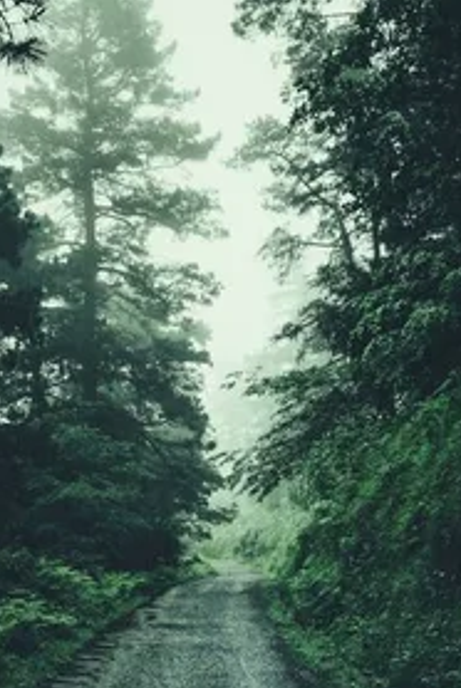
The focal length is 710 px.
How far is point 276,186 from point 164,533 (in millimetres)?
11511

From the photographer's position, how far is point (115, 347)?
2089 cm

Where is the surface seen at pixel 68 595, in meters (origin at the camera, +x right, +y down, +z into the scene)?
(-3.37, 5.23, 13.82)

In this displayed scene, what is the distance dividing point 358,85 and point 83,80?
14599mm

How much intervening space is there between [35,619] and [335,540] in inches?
253

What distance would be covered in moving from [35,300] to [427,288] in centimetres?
730

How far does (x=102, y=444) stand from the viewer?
17601 mm

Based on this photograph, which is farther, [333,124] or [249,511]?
[249,511]

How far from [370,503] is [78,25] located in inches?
687

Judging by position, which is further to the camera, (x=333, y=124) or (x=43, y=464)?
(x=43, y=464)

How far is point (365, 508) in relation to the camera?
13269 millimetres

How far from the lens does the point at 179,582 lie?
21924 millimetres

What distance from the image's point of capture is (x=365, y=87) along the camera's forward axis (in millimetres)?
9914

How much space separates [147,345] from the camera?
24.2 meters

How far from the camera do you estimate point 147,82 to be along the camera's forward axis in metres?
23.2

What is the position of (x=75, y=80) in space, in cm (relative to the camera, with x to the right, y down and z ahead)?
(-470, -768, 2251)

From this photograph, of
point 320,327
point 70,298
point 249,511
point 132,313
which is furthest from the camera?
point 249,511

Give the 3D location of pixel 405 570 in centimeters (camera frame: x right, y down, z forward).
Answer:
(257, 337, 1011)

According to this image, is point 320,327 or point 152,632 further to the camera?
point 320,327

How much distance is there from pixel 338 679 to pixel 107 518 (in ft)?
34.1

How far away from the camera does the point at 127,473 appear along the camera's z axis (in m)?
19.3

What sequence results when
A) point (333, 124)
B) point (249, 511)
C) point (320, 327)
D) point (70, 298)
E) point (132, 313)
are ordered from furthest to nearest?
point (249, 511) → point (132, 313) → point (70, 298) → point (320, 327) → point (333, 124)

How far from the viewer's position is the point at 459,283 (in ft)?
37.0
